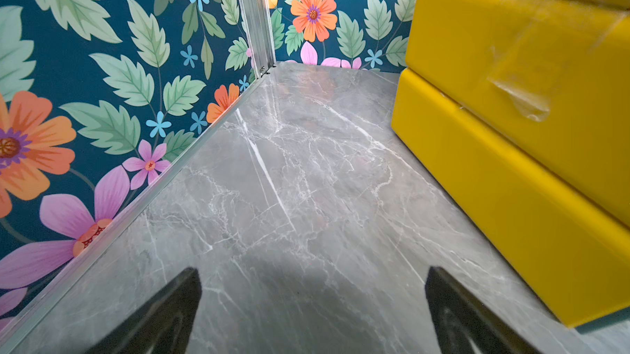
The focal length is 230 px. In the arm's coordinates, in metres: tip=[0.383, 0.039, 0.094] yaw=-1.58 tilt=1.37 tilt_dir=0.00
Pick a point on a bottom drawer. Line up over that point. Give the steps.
Bottom drawer: at (589, 266)
Going straight down, the gripper lands at: (321, 343)
Gap right in the image ~ 0.147 m
Gap up in the image ~ 0.017 m
Image right, in the arm's axes = (cos(yaw), sin(yaw)) = (cos(-1.58), sin(-1.58)) = (-0.009, -1.000)
Image up, in the arm's axes = (-sin(yaw), cos(yaw)) = (1.000, -0.009)
Move = gap right * image right + gap up * image up = 0.147 * (-0.009, -1.000) + 0.017 * (1.000, -0.009) = (0.016, -0.147) m
New position = tip + move = (0.383, 0.039) + (0.016, -0.147) = (0.399, -0.108) m
Distance to move = sqrt(0.016**2 + (-0.147)**2) = 0.148 m
Lined up already (within 0.02 m)? 0.148 >= 0.02, so no
